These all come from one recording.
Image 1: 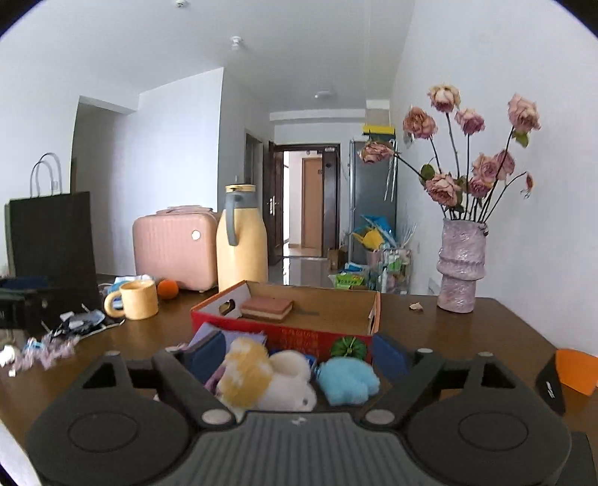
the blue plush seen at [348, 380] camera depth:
34.7 cm.
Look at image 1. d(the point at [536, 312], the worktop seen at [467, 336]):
24.4 cm.
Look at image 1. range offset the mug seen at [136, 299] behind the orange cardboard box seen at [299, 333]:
14.8 cm.
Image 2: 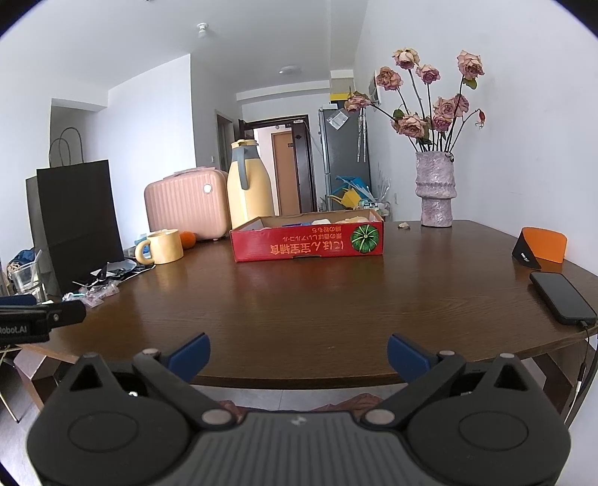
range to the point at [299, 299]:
39.6 cm.
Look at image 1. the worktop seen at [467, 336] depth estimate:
50.7 cm.
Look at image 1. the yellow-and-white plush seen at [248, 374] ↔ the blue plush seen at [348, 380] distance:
14.2 cm.
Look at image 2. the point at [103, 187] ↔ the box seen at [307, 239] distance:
60.2 cm.
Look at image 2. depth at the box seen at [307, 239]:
57.0 cm.
